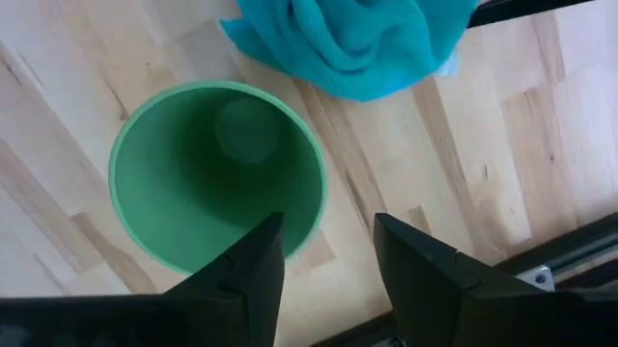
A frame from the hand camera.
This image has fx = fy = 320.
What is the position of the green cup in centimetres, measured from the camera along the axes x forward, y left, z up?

(22.7, 6.4, 0.8)

